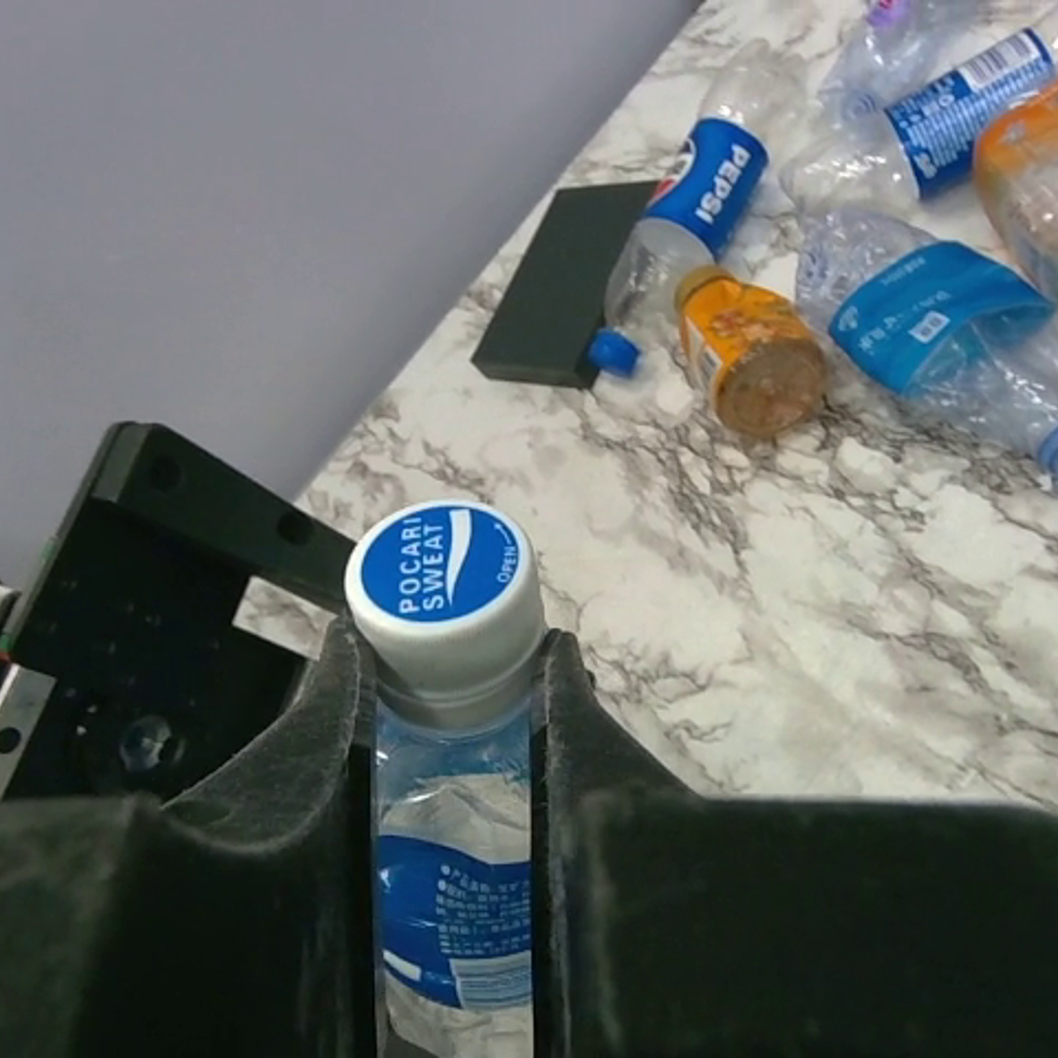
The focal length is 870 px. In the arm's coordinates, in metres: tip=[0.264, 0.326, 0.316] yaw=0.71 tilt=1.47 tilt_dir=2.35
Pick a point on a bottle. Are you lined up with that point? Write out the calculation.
Bottle: pixel (933, 318)
Going straight down, the gripper lands at: (477, 648)
Offset right in the image ≈ 0.094 m
Offset up in the image ≈ 0.246 m
Image right, in the arm's axes = (cos(yaw), sin(yaw)) = (cos(0.71), sin(0.71)) = (0.758, 0.652)
Image up, in the arm's axes = (-sin(yaw), cos(yaw)) = (-0.652, 0.758)
Move = offset right * image right + offset up * image up = 0.094 * (0.758, 0.652) + 0.246 * (-0.652, 0.758) = (-0.089, 0.248) m
Goal = tip + move = (0.264, 0.326) + (-0.089, 0.248) = (0.175, 0.574) m
Length of the move = sqrt((-0.089)^2 + 0.248^2) = 0.263 m
Lined up (within 0.02 m)? 0.263 >= 0.02, so no
